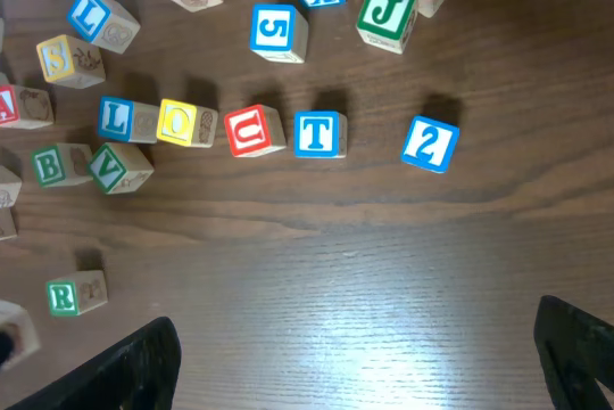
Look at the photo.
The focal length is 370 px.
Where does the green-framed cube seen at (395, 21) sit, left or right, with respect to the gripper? right
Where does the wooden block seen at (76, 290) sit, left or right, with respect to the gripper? left
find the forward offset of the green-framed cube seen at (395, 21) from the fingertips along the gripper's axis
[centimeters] 18.2
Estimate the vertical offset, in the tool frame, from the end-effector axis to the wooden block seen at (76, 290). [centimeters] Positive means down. 12.3
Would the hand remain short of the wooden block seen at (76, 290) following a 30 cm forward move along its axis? No
